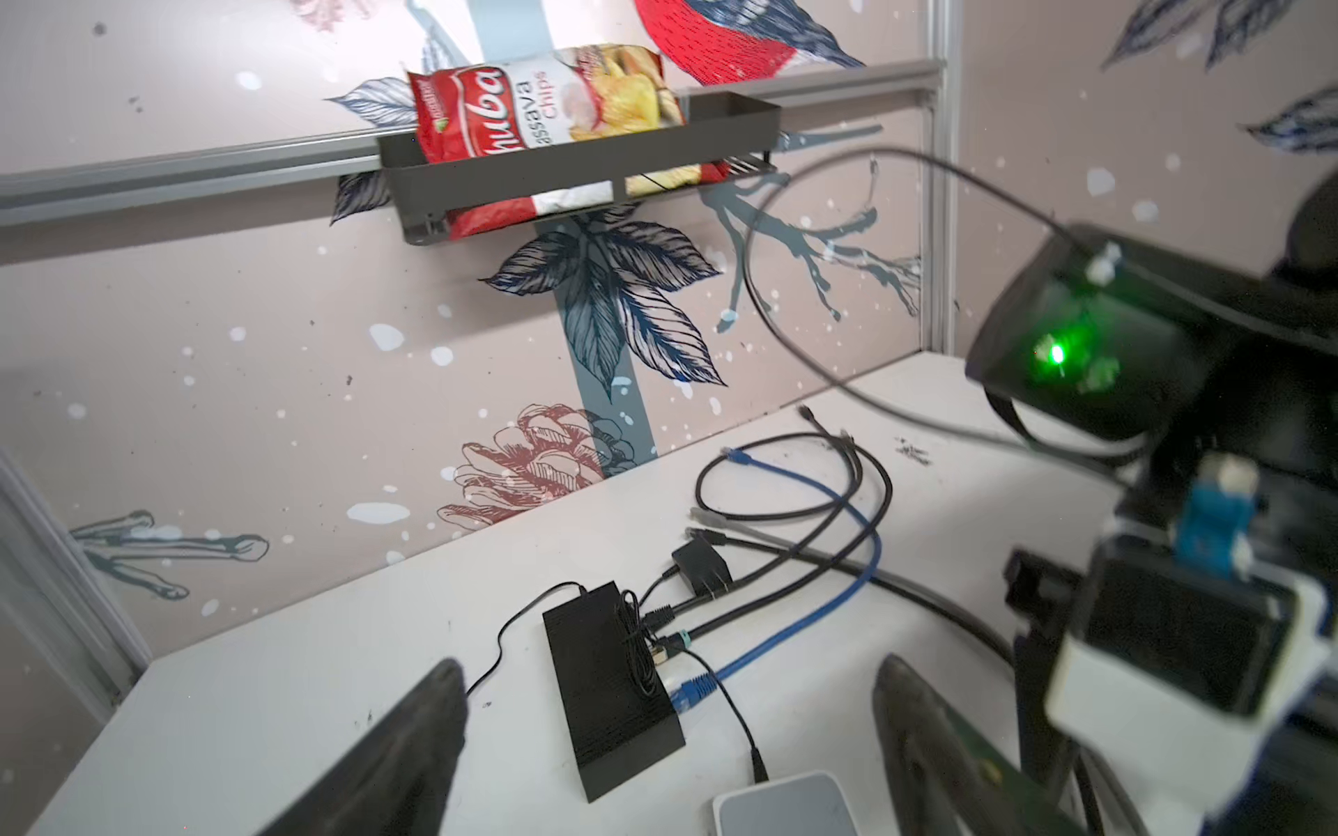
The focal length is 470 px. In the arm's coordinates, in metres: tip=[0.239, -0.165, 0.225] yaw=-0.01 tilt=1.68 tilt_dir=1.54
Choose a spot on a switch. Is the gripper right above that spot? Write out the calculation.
Switch: at (786, 803)
Where the gripper would land: below the image
Error right in the image: about 0.030 m
Error up in the image: about 0.093 m
Image right, in the arm's axes = (cos(yaw), sin(yaw)) = (cos(-0.01), sin(-0.01)) = (1.000, -0.010)
Image up, in the arm's axes = (-sin(yaw), cos(yaw)) = (0.010, 1.000)
Move = error right * image right + error up * image up = 0.030 * (1.000, -0.010) + 0.093 * (0.010, 1.000) = (0.031, 0.093) m
Goal = tip + move = (0.239, -0.165) + (0.031, 0.093) = (0.270, -0.072) m
Distance to move = sqrt(0.031^2 + 0.093^2) = 0.098 m
Lined up (within 0.02 m)? 0.098 >= 0.02, so no
